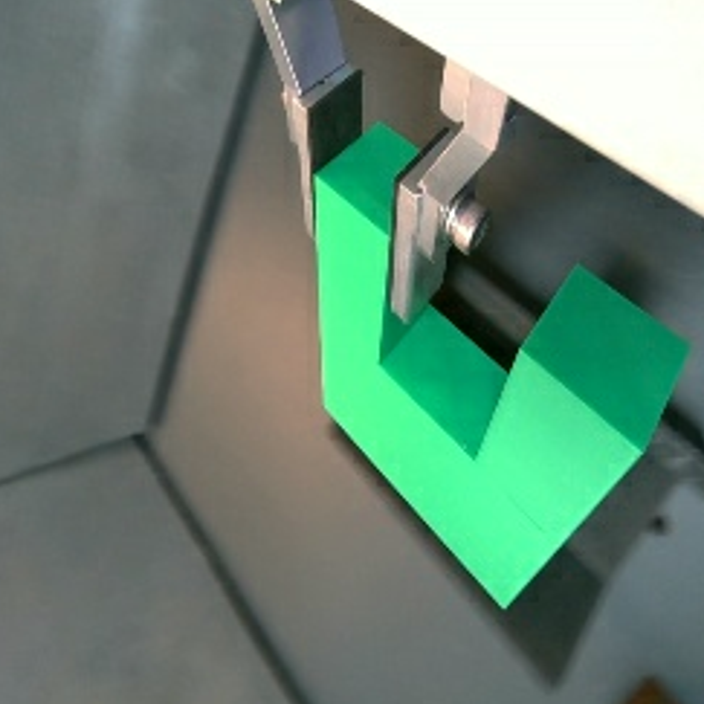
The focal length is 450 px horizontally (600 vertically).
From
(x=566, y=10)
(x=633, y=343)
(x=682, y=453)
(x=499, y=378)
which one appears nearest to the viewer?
(x=566, y=10)

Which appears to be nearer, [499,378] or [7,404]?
[499,378]

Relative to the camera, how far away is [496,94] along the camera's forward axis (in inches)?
3.89

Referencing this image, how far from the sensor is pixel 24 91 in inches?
10.09

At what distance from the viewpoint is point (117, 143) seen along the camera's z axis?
27.2 cm

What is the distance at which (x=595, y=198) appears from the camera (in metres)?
0.18

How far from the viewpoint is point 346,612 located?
263 mm

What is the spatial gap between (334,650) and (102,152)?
26.7cm

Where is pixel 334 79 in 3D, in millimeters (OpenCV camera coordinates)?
(-5, -59, 129)

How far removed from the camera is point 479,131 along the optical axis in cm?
10.7

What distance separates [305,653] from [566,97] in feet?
0.92

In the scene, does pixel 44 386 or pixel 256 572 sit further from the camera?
pixel 44 386

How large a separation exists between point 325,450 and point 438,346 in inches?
4.61

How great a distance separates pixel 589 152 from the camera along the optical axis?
0.593 feet

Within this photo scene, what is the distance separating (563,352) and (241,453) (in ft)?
0.77

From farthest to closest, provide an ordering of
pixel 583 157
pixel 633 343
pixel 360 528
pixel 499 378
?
pixel 360 528, pixel 583 157, pixel 499 378, pixel 633 343

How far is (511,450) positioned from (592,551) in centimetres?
8.8

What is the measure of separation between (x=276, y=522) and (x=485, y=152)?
22.9 cm

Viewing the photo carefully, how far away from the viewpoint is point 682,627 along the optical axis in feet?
0.57

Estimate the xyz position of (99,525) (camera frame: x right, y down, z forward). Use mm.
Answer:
(-188, 98, 333)

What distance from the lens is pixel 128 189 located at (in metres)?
0.28

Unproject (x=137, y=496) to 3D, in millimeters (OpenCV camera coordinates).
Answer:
(-163, 83, 341)
